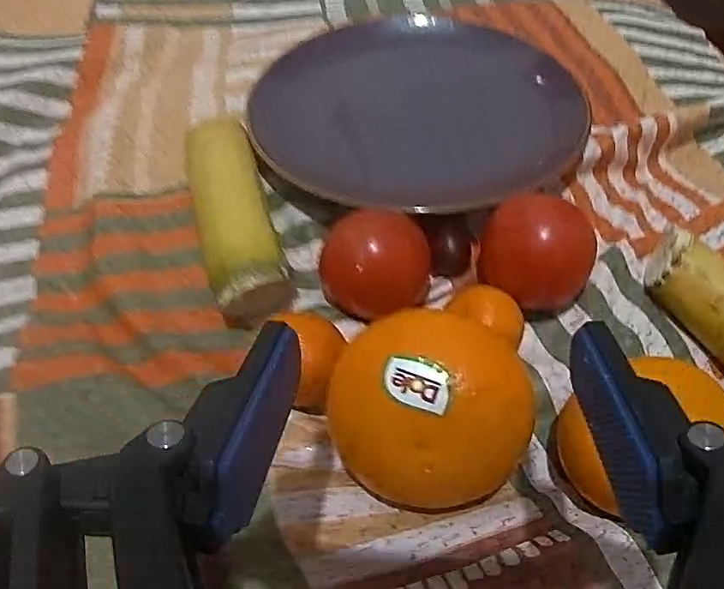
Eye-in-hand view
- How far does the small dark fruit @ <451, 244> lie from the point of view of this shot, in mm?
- 228 millimeters
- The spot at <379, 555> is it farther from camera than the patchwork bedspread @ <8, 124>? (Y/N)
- N
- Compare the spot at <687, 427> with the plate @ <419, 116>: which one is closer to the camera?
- The spot at <687, 427>
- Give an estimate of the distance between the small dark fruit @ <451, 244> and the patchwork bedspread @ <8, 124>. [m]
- 0.297 meters
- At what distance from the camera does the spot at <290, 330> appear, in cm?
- 11.9 centimeters
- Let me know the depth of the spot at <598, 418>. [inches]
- 3.5 inches
